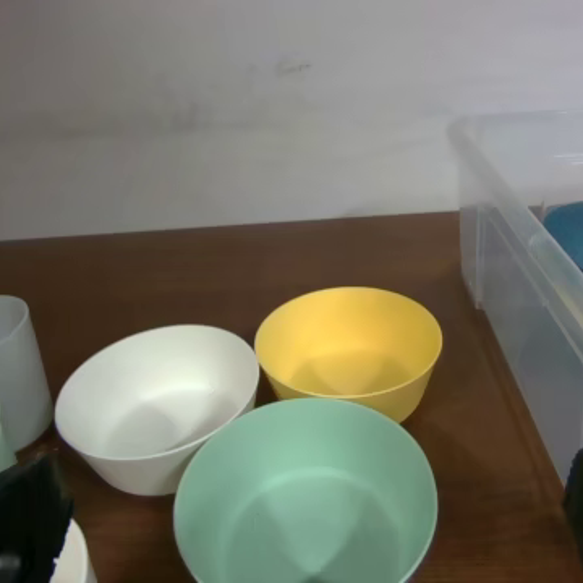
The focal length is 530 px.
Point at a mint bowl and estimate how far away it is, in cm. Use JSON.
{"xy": [306, 502], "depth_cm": 28.2}
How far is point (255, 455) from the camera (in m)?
0.285
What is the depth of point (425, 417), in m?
0.337
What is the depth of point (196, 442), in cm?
26.7
